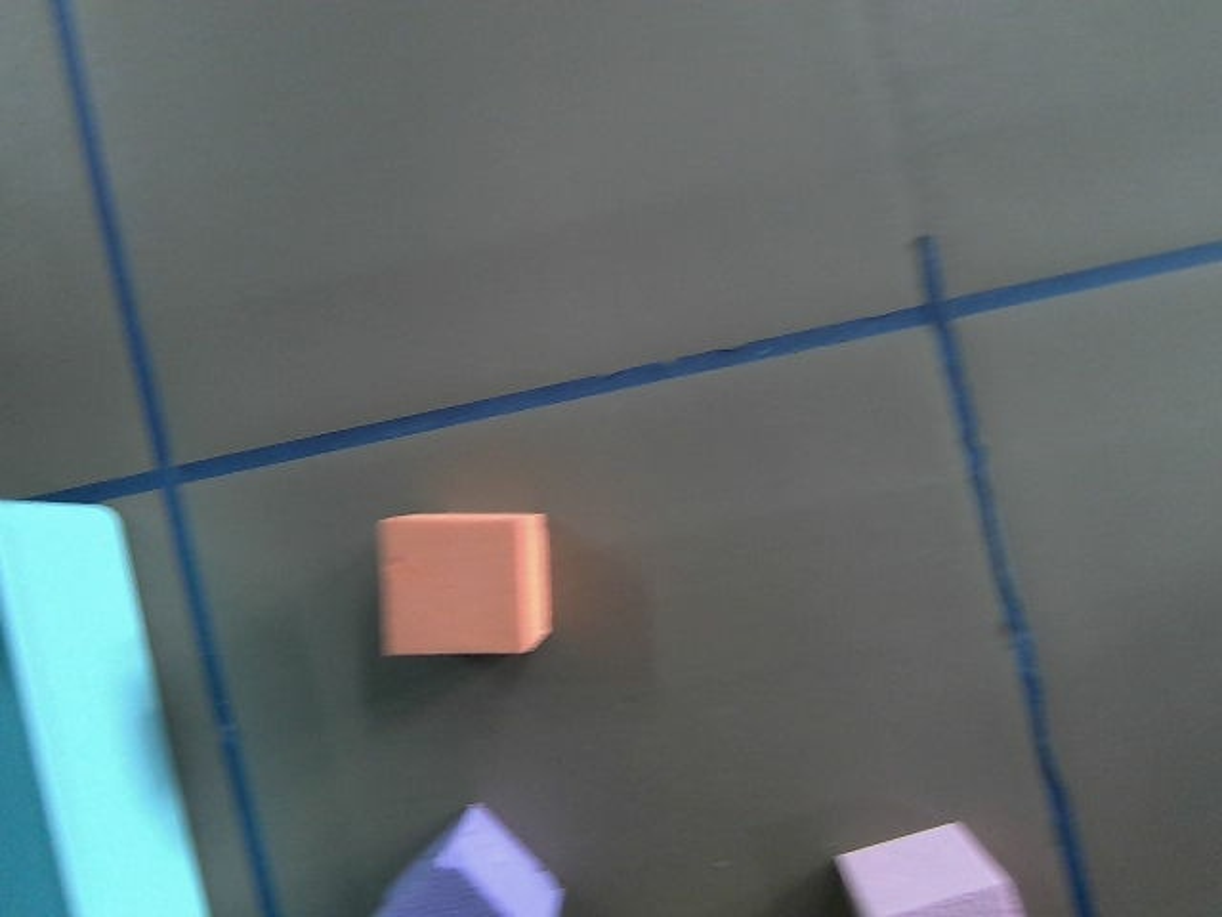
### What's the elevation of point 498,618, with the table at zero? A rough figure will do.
It's 6 centimeters up.

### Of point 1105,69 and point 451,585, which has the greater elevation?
It's point 451,585.

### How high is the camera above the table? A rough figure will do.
The camera is at 44 centimeters.

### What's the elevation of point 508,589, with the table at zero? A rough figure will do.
Its height is 6 centimeters.

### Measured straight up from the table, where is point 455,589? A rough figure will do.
It's 6 centimeters up.

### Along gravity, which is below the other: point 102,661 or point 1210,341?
It's point 1210,341.

